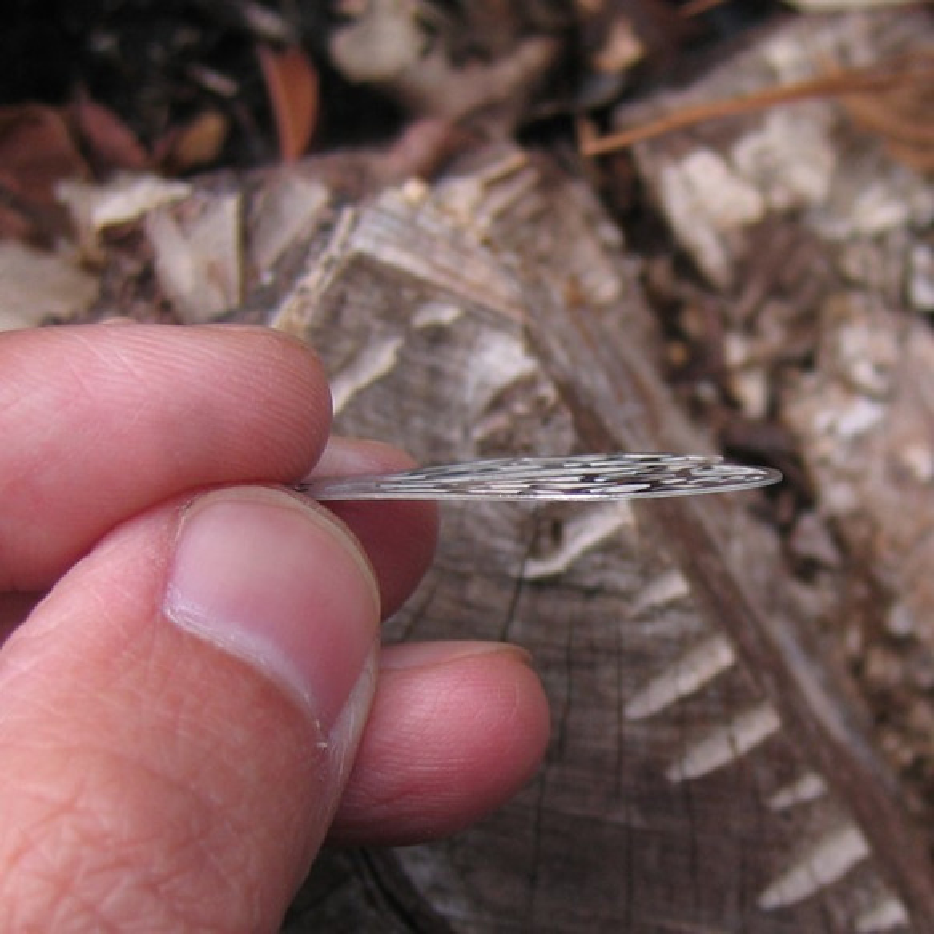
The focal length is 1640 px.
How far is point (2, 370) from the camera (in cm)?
24.2
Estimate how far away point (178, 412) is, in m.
0.249
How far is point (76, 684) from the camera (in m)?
0.220
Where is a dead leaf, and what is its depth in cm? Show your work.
Pixel: (290, 96)
Opposite edges: (284, 50), (298, 156)
Size in the image = sqrt((298 - 284)^2 + (156 - 50)^2) = 107 px
Physical size ≈ 2.6 cm
Distance = focal length * physical size / size in the image = 1640 * 2.6 / 107 = 39.9 cm
